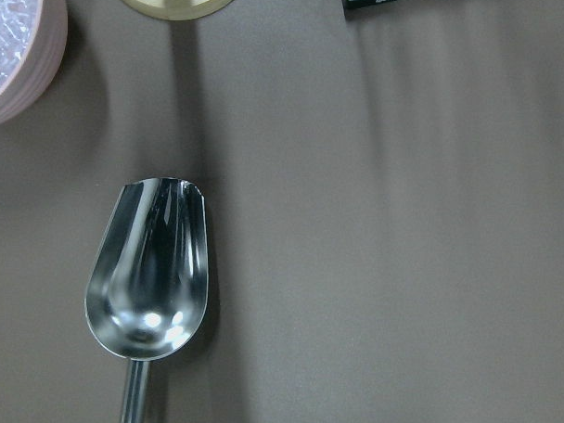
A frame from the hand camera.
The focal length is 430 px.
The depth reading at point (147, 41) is 0.38 metres.
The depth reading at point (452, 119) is 0.36 metres.
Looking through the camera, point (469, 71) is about 0.36 metres away.
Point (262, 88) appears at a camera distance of 0.37 metres.
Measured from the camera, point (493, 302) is 0.36 metres away.
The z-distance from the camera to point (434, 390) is 0.37 metres.
